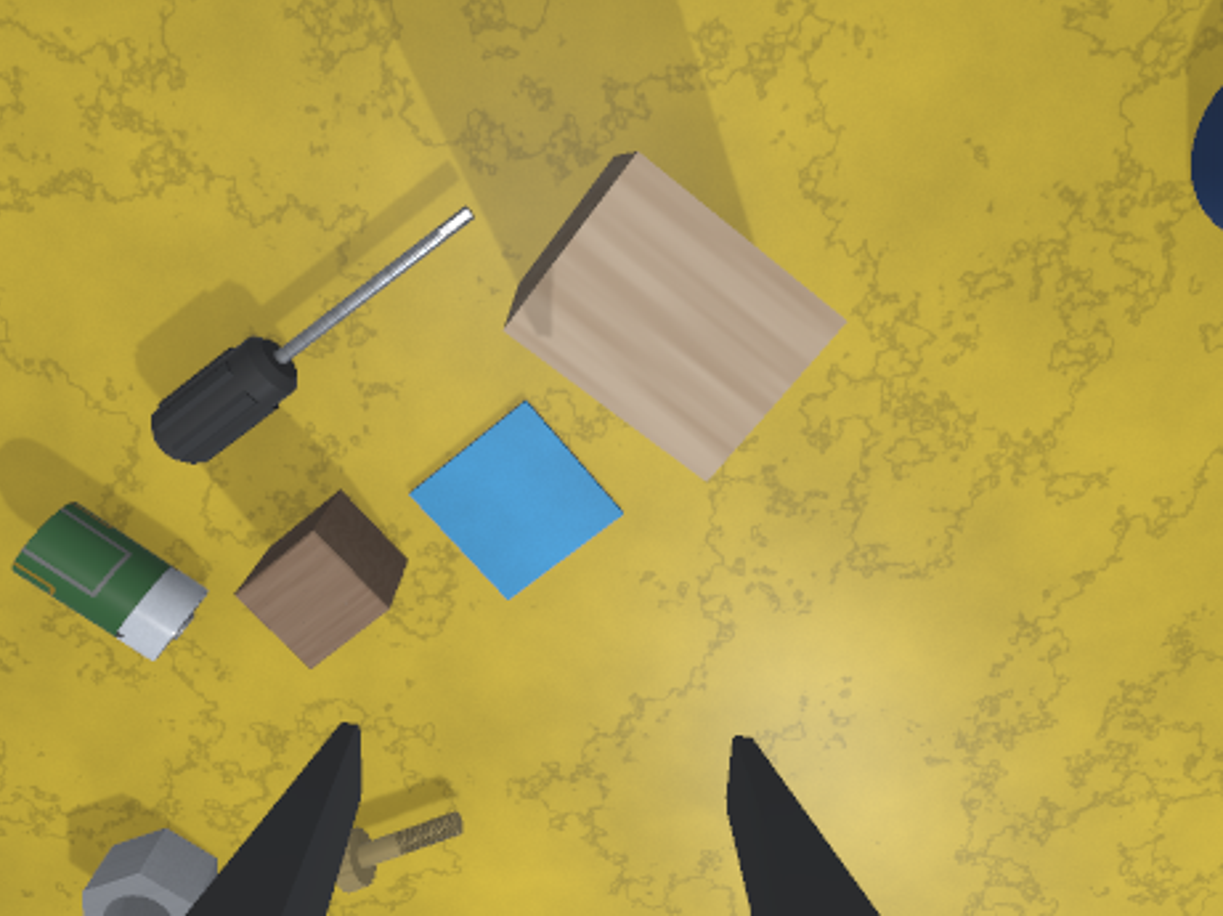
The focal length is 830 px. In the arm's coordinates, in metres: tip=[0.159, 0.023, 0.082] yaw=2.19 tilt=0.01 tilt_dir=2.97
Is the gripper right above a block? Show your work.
Block: at (324, 580)
Spot straight below the gripper: (550, 476)
Error right in the picture: about -0.064 m
Error up in the picture: about -0.023 m
Picture right, in the arm's axes = (cos(yaw), sin(yaw)) = (cos(2.19), sin(2.19)) = (-0.580, 0.814)
Picture up, in the arm's axes = (-sin(yaw), cos(yaw)) = (-0.814, -0.580)
Move = error right * picture right + error up * picture up = -0.064 * (-0.580, 0.814) + (-0.023) * (-0.814, -0.580) = (0.056, -0.039) m
New position = tip + move = (0.159, 0.023) + (0.056, -0.039) = (0.215, -0.016) m
Distance to move = sqrt(0.056^2 + (-0.039)^2) = 0.068 m
Lined up (within 0.02 m)? 0.068 >= 0.02, so no
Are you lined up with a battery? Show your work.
Battery: at (110, 580)
Spot straight below the gripper: (550, 476)
Error right in the picture: about -0.131 m
Error up in the picture: about -0.029 m
Picture right, in the arm's axes = (cos(yaw), sin(yaw)) = (cos(2.19), sin(2.19)) = (-0.580, 0.814)
Picture up, in the arm's axes = (-sin(yaw), cos(yaw)) = (-0.814, -0.580)
Move = error right * picture right + error up * picture up = -0.131 * (-0.580, 0.814) + (-0.029) * (-0.814, -0.580) = (0.100, -0.090) m
New position = tip + move = (0.159, 0.023) + (0.100, -0.090) = (0.259, -0.067) m
Distance to move = sqrt(0.100^2 + (-0.090)^2) = 0.135 m
Lined up (within 0.02 m)? 0.135 >= 0.02, so no
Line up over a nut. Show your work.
Nut: at (149, 872)
Spot straight below the gripper: (550, 476)
Error right in the picture: about -0.134 m
Error up in the picture: about -0.144 m
Picture right, in the arm's axes = (cos(yaw), sin(yaw)) = (cos(2.19), sin(2.19)) = (-0.580, 0.814)
Picture up, in the arm's axes = (-sin(yaw), cos(yaw)) = (-0.814, -0.580)
Move = error right * picture right + error up * picture up = -0.134 * (-0.580, 0.814) + (-0.144) * (-0.814, -0.580) = (0.195, -0.026) m
New position = tip + move = (0.159, 0.023) + (0.195, -0.026) = (0.354, -0.003) m
Distance to move = sqrt(0.195^2 + (-0.026)^2) = 0.197 m
Lined up before moving (within 0.02 m)? 0.197 >= 0.02, so no
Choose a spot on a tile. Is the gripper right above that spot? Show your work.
Tile: at (515, 500)
Spot straight below the gripper: (550, 476)
Error right in the picture: about -0.011 m
Error up in the picture: about -0.008 m
Picture right, in the arm's axes = (cos(yaw), sin(yaw)) = (cos(2.19), sin(2.19)) = (-0.580, 0.814)
Picture up, in the arm's axes = (-sin(yaw), cos(yaw)) = (-0.814, -0.580)
Move = error right * picture right + error up * picture up = -0.011 * (-0.580, 0.814) + (-0.008) * (-0.814, -0.580) = (0.013, -0.004) m
New position = tip + move = (0.159, 0.023) + (0.013, -0.004) = (0.172, 0.019) m
Distance to move = sqrt(0.013^2 + (-0.004)^2) = 0.014 m
Lined up (within 0.02 m)? 0.014 < 0.02, so yes
